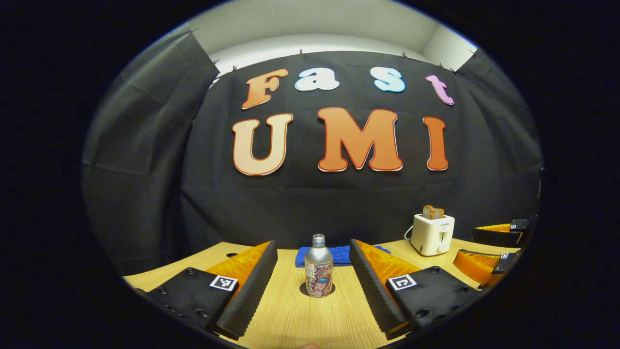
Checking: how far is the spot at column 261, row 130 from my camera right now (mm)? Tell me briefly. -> Looking through the camera, the spot at column 261, row 130 is about 617 mm away.
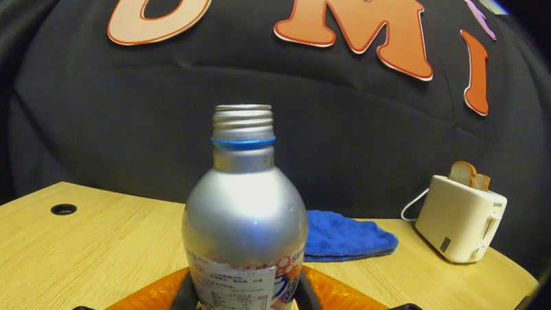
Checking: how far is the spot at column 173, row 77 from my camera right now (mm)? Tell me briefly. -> Looking through the camera, the spot at column 173, row 77 is about 310 mm away.
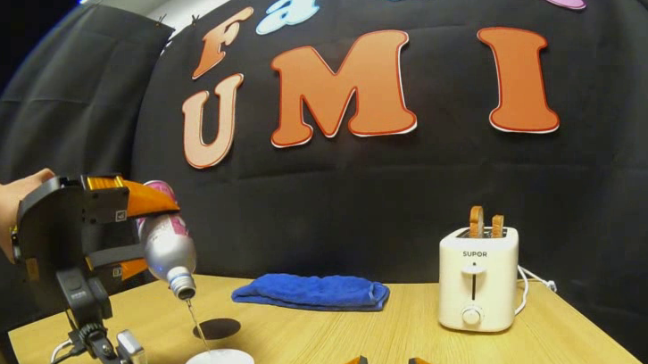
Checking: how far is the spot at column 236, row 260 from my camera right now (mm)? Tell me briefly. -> Looking through the camera, the spot at column 236, row 260 is about 793 mm away.
